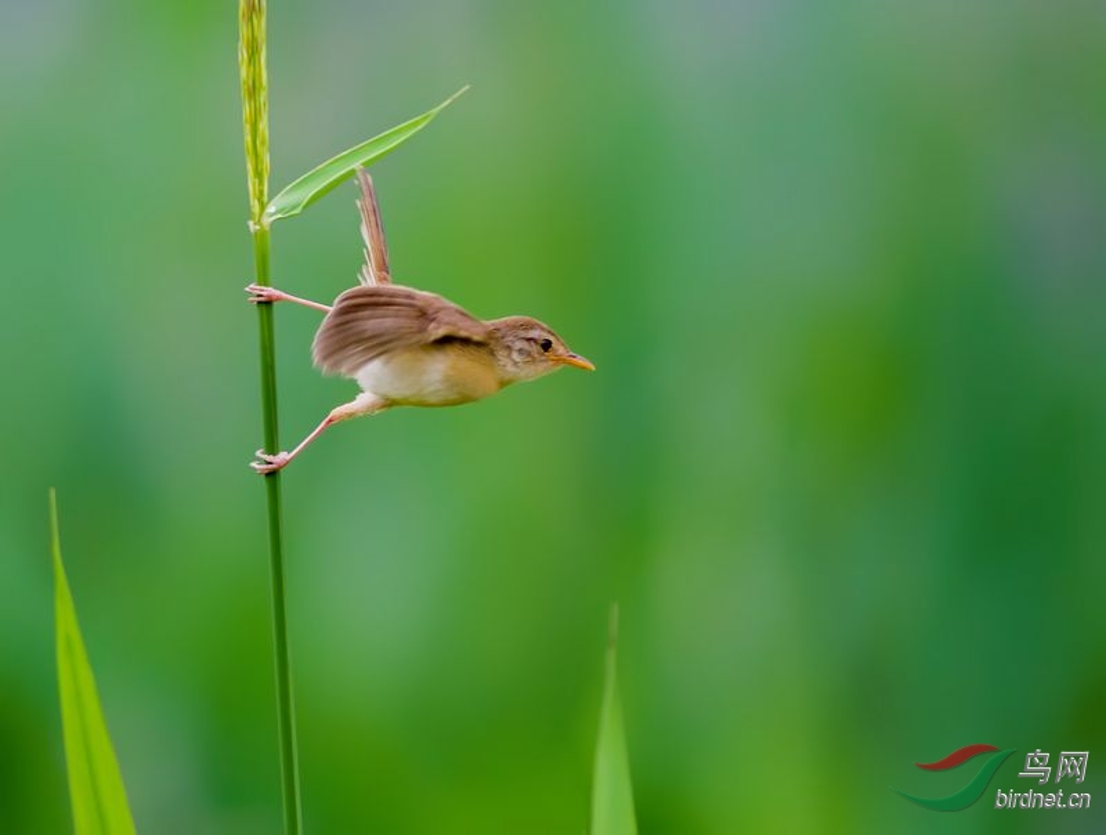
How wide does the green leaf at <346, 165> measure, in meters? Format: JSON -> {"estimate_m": 0.007}
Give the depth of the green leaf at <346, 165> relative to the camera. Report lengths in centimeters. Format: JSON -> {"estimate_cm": 47.3}
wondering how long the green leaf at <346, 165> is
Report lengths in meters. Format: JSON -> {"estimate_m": 0.064}
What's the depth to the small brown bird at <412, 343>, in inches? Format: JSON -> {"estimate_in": 17.9}
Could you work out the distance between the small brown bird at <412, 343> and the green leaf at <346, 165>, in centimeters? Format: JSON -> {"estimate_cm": 5.4}
